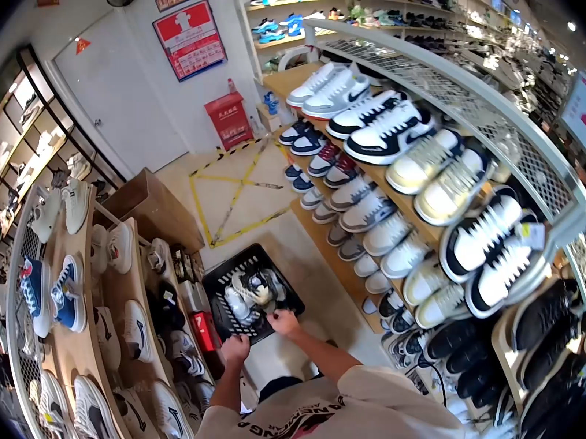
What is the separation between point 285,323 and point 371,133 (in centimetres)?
53.1

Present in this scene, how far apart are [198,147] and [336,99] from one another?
1.739 m

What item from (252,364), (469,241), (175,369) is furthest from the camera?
(252,364)

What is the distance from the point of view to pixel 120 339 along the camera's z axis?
55.3 centimetres

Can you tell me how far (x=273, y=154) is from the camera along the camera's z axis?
6.180 feet

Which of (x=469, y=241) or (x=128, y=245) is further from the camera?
(x=128, y=245)

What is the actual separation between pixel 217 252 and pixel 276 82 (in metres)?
1.161

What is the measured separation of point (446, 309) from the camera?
522mm

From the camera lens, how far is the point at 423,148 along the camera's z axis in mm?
416

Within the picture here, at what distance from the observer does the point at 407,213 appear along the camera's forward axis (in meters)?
0.451

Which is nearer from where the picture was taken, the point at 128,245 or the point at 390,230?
the point at 390,230

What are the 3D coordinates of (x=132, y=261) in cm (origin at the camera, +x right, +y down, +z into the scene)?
(-69.7, 18.4, 78.5)

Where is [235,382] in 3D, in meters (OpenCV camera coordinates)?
(-0.140, 0.406, 0.437)

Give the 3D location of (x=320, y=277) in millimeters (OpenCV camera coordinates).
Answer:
(166, 350, 1322)

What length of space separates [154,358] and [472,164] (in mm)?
1085

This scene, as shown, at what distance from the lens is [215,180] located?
1.864 meters

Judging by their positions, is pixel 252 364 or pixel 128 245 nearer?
pixel 128 245

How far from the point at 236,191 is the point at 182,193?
558mm

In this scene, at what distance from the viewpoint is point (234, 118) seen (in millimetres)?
1744

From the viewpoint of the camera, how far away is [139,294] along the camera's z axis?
72.1 cm

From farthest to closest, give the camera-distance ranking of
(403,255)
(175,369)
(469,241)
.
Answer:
1. (175,369)
2. (403,255)
3. (469,241)

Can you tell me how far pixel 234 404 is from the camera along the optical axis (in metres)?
0.375

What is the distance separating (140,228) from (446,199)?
1.325 m
